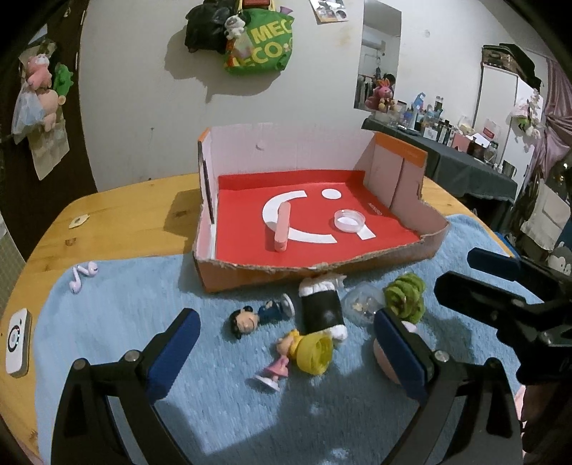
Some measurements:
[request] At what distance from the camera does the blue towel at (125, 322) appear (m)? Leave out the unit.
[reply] 0.155
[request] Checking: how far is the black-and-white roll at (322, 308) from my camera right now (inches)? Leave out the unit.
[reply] 6.6
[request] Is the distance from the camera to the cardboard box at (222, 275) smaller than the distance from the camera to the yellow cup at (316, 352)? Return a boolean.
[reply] false
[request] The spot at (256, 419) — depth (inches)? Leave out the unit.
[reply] 4.5
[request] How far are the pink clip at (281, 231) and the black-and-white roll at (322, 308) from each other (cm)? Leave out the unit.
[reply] 9.6
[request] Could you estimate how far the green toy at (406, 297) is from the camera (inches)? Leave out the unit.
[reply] 6.1
